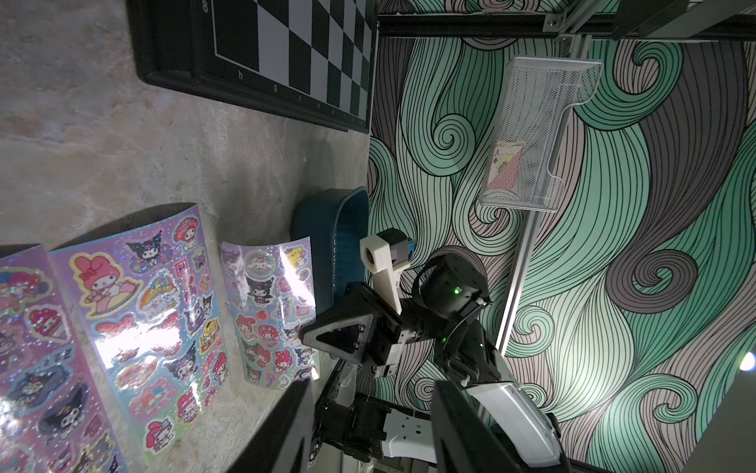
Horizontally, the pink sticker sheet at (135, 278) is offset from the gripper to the left.
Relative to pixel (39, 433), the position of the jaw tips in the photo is higher.
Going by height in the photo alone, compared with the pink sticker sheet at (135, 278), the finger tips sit lower.
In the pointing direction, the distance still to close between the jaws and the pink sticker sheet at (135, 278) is 8 cm.
